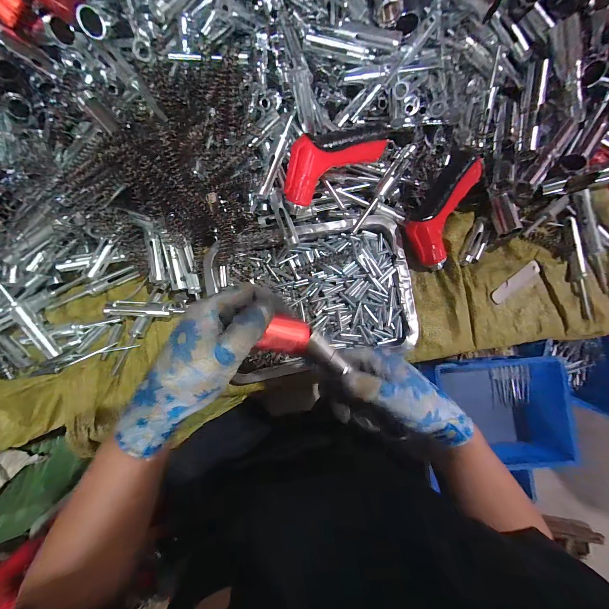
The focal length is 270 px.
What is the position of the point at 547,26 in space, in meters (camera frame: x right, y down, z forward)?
(0.309, -0.354, 0.346)

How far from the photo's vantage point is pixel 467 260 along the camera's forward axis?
367mm

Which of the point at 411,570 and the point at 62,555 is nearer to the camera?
the point at 62,555

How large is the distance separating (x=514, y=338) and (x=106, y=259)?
53.3 cm

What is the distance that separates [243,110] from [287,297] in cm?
22.5

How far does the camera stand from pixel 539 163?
35.1 centimetres

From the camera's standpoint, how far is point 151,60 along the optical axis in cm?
28.3

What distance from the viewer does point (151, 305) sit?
1.145 ft

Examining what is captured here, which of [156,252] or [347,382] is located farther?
[156,252]

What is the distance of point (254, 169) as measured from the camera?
1.108ft

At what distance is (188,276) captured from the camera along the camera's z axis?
337 millimetres

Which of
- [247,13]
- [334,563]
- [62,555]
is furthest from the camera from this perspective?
[334,563]

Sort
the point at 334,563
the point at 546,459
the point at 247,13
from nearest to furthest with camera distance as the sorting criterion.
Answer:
the point at 247,13 → the point at 334,563 → the point at 546,459

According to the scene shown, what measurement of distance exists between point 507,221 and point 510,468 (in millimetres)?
892

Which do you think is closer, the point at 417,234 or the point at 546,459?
the point at 417,234

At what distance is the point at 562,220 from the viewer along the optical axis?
0.387 m

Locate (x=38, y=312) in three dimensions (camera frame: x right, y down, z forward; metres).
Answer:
(-0.331, 0.010, 0.338)

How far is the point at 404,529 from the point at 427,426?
17.7cm

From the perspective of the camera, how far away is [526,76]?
1.195ft

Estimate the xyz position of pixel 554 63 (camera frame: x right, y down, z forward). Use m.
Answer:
(0.327, -0.315, 0.354)

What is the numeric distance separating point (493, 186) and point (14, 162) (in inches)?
22.21

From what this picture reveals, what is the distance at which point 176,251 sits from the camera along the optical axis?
0.332 m

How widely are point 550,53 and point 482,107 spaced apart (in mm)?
106
